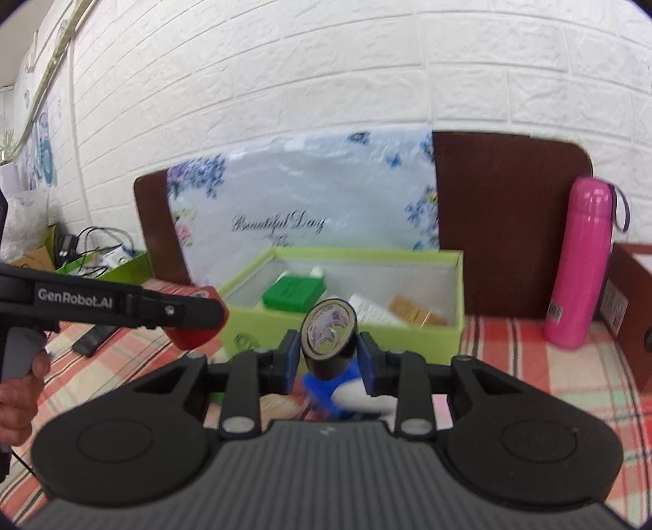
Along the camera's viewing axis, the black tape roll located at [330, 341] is 132 millimeters out.
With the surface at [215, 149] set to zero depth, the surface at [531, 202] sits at -175 millimeters.
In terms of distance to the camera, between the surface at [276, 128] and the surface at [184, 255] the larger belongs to the surface at [184, 255].
